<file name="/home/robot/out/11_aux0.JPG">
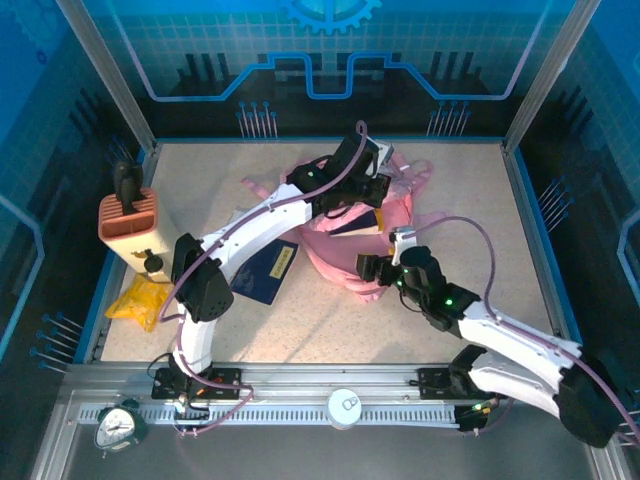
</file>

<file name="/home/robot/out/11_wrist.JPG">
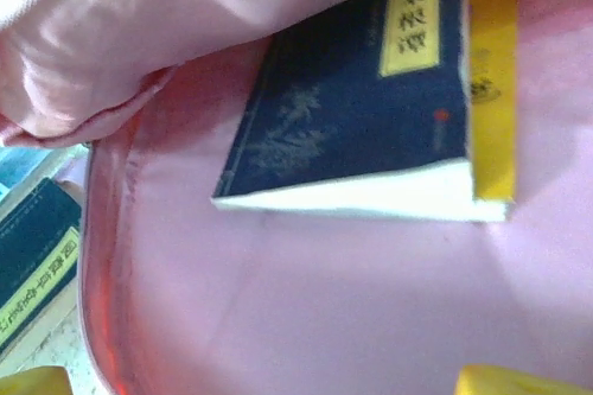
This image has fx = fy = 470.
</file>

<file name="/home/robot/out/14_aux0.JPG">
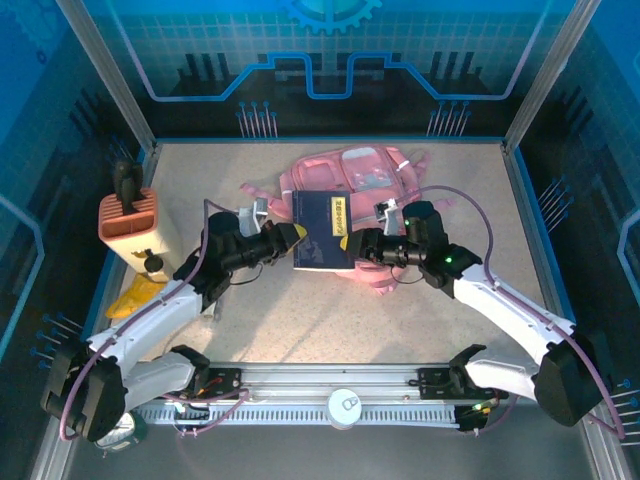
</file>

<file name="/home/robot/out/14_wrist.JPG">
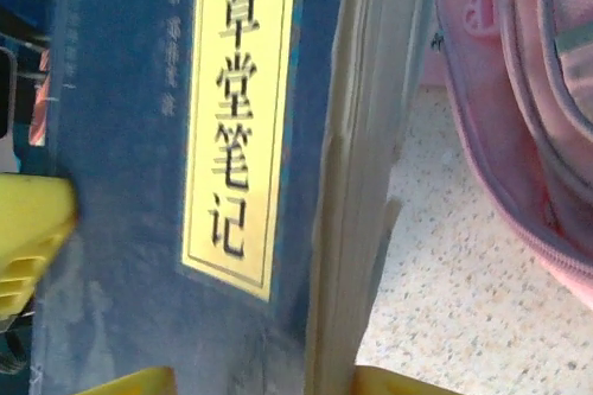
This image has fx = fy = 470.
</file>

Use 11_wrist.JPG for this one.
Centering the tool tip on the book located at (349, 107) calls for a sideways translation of 5cm to the right.
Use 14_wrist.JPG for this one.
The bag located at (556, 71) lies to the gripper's right.
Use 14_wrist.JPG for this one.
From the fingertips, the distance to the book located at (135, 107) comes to 8cm.
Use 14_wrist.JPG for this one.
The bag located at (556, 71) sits 18cm from the camera.
